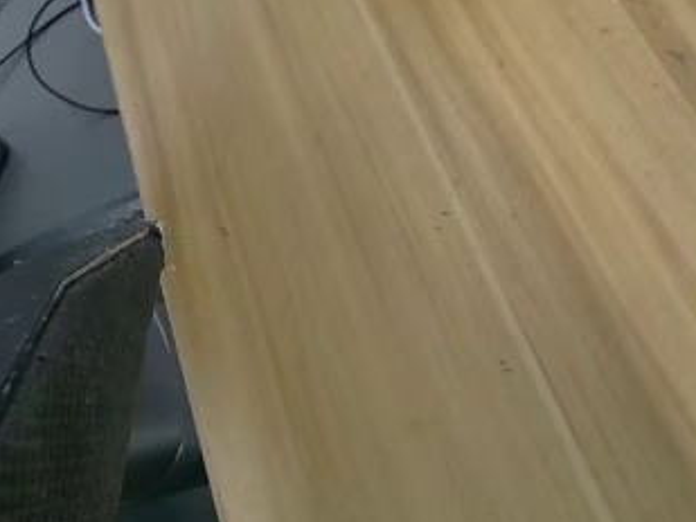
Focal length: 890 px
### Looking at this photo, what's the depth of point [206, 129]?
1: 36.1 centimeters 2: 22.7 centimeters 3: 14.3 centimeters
1

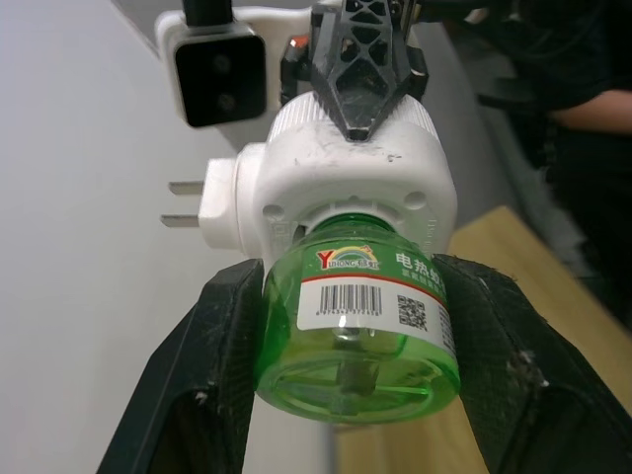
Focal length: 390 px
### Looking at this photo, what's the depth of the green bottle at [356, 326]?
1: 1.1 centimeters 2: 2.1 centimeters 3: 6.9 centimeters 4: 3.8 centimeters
3

